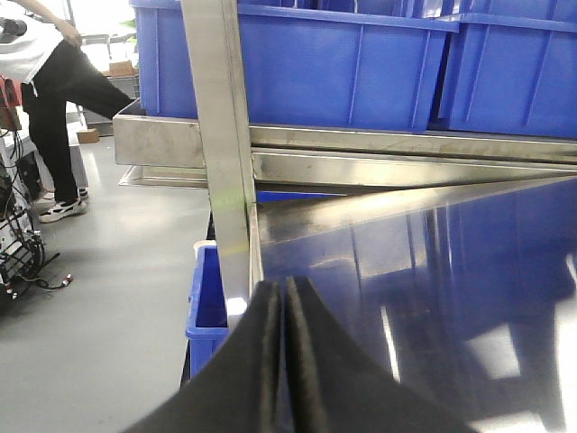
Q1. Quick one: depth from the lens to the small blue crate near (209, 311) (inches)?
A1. The depth is 37.7 inches.

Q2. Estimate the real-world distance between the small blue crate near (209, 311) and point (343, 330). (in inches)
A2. About 35.8 inches apart.

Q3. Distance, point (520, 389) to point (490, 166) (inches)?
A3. About 16.6 inches, straight-line.

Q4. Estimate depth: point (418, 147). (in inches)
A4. Around 26.1 inches.

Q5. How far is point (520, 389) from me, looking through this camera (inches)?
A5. The depth is 11.3 inches.

